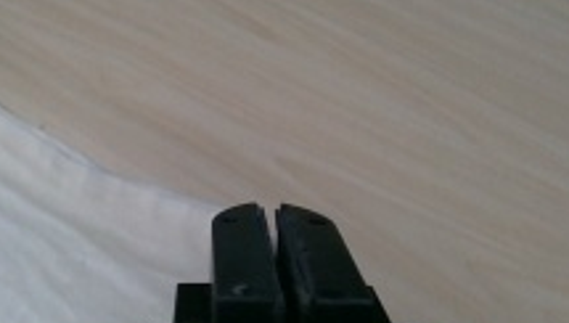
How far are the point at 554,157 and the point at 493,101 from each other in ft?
0.11

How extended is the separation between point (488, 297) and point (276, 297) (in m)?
0.13

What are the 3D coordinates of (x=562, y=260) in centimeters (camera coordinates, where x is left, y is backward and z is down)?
(-9.0, -19.9, 3.3)

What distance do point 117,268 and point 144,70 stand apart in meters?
0.09

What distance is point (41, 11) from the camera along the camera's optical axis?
250 millimetres

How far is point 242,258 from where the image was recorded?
8.5 cm

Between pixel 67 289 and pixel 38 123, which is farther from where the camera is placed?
pixel 38 123

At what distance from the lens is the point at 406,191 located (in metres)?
0.21

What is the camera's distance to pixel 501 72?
25.6 centimetres

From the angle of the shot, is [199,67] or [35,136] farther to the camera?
[199,67]

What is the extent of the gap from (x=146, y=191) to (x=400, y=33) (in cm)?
13.7

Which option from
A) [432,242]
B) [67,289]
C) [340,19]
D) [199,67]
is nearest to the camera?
[67,289]

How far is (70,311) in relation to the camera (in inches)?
6.51

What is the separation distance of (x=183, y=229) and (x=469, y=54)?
0.491 ft

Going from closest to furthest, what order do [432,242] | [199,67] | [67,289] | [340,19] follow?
1. [67,289]
2. [432,242]
3. [199,67]
4. [340,19]

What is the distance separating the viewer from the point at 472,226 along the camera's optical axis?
0.669 feet

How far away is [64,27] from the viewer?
0.803 feet

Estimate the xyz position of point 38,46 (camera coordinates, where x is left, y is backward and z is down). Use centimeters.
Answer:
(10.4, -23.5, -4.9)

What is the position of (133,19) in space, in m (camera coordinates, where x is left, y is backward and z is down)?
(0.067, -0.252, -0.062)

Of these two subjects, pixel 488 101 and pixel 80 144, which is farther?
pixel 488 101

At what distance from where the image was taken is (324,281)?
78 mm

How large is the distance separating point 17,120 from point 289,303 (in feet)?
0.55

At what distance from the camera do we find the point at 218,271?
8.0 cm
